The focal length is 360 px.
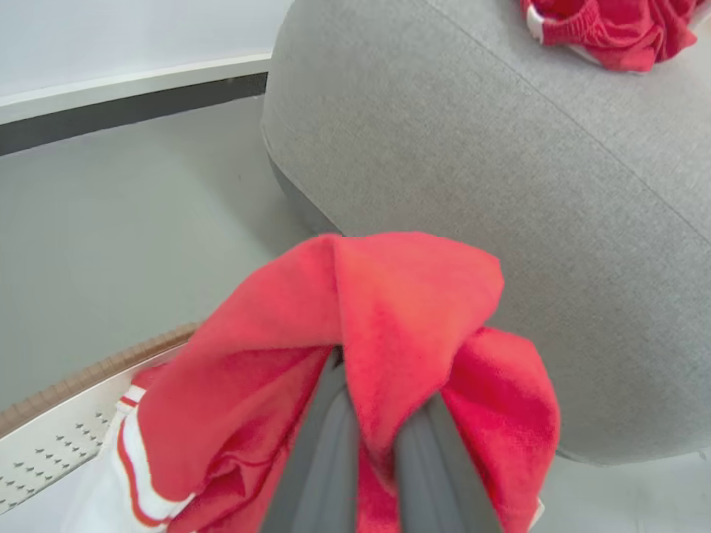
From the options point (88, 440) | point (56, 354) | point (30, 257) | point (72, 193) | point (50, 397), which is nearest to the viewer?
point (50, 397)

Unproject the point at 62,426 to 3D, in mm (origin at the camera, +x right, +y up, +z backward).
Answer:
(-185, -101, -221)

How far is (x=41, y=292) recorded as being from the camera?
36.5 cm

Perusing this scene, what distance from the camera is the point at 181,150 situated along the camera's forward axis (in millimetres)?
538

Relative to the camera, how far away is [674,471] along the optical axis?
518 millimetres

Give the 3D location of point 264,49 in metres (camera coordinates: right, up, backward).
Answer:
(-0.154, 0.366, -0.619)

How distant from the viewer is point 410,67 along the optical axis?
0.28 m

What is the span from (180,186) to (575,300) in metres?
0.49

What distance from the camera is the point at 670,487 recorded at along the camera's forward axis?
1.648ft

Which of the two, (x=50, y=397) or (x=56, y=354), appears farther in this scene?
(x=56, y=354)

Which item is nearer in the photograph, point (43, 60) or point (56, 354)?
point (56, 354)

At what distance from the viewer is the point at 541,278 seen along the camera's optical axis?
277 millimetres

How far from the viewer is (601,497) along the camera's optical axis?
1.500ft

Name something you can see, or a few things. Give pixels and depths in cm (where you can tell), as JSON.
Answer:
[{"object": "red clothing", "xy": [403, 296]}, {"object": "basket", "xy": [4, 474], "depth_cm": 20.6}]

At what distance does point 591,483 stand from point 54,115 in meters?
0.85

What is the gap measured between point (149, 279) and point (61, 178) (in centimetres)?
18.0

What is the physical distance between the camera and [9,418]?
19.1 centimetres

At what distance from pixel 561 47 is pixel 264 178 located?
0.42 m
